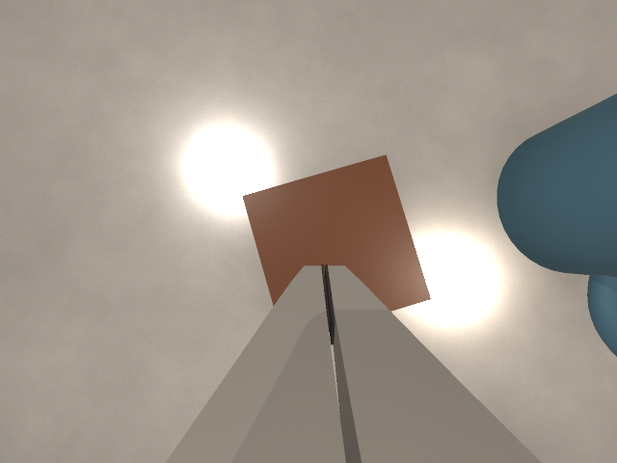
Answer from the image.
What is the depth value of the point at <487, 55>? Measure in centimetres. 16.8
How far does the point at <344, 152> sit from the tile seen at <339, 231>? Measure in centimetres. 4.2
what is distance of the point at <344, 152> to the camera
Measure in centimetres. 16.3
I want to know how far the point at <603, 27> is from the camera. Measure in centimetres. 16.9
